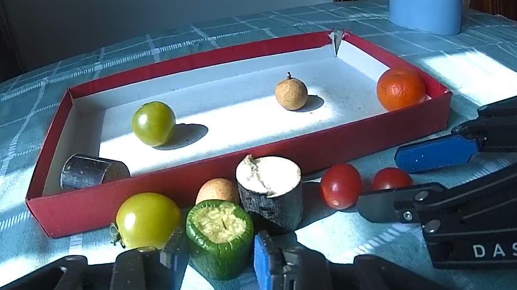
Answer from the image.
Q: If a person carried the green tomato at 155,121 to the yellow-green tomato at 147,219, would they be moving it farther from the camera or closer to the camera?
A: closer
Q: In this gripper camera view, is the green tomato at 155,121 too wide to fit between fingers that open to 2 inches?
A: no
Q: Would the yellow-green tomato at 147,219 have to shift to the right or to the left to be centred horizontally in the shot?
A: right
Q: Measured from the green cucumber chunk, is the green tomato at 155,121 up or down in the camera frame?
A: up
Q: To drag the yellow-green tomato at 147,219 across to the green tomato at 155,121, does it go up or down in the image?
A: up
